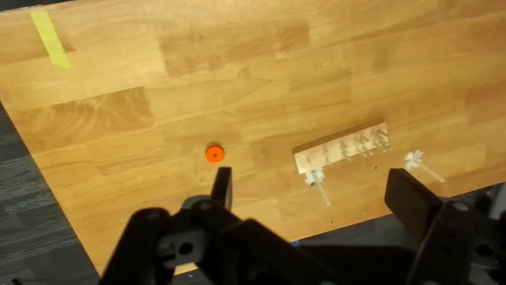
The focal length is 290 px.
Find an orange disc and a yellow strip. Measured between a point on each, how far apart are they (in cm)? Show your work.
Orange disc: at (214, 153), depth ≈ 58.3 cm
Yellow strip: at (50, 39), depth ≈ 46.4 cm
Difference in the image plane ≈ 30.8 cm
Depth difference = 58.3 - 46.4 = 11.9 cm
Total distance = √(difference in the image plane² + depth difference²) = √(30.8² + 11.9²) = 33.0 cm
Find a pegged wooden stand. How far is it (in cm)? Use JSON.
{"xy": [335, 149], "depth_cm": 63.5}
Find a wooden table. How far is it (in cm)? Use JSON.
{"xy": [257, 87], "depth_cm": 55.9}
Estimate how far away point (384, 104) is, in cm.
63.0
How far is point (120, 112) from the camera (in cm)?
52.7
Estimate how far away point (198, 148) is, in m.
0.58
